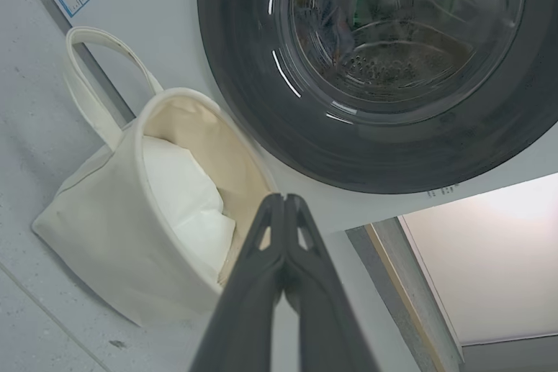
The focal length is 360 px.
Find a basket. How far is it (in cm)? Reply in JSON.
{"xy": [101, 231], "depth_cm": 40.4}
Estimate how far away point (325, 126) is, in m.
0.52
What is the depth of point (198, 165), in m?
0.61
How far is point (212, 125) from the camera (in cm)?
55.8
